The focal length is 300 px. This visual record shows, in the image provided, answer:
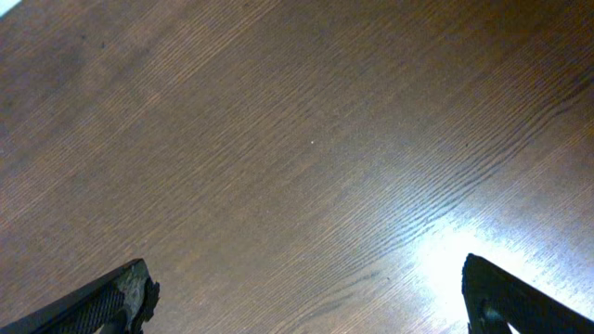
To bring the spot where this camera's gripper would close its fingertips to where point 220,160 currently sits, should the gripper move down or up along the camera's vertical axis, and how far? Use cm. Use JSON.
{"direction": "up", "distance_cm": 4.0}

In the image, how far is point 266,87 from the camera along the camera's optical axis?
11.62 inches

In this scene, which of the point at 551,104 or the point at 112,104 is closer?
the point at 112,104

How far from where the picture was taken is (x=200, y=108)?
0.956 ft

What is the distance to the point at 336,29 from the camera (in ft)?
0.975

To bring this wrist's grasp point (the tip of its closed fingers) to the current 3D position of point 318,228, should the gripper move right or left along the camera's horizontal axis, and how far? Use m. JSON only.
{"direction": "right", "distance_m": 0.025}

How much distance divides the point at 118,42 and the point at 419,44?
0.294 metres

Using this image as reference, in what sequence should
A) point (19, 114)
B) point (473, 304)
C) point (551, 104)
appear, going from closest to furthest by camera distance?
point (473, 304), point (19, 114), point (551, 104)

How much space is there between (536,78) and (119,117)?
426mm

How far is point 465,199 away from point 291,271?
0.196m

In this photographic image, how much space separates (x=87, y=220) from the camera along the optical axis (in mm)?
289

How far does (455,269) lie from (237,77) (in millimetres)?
300

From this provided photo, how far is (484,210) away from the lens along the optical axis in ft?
1.039

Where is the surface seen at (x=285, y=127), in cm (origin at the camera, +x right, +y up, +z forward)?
(-0.9, 3.8, 29.8)

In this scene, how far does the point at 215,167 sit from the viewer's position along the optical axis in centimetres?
29.5

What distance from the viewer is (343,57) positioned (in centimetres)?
29.9

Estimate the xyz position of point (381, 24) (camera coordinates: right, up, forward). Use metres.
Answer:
(0.088, 0.142, 0.300)

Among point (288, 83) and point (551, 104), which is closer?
point (288, 83)

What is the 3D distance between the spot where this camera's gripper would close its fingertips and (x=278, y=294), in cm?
23.2

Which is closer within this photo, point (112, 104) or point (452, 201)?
point (112, 104)

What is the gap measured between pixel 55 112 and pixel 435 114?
373 millimetres

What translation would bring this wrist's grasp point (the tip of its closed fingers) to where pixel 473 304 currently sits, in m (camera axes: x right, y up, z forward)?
(0.049, -0.003, -0.014)

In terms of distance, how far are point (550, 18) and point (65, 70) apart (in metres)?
0.489

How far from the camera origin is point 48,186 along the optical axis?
0.935 ft

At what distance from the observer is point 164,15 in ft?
0.936

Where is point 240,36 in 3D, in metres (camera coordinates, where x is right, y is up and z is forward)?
(-0.052, 0.125, 0.291)

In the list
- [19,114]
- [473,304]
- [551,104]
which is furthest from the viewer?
[551,104]
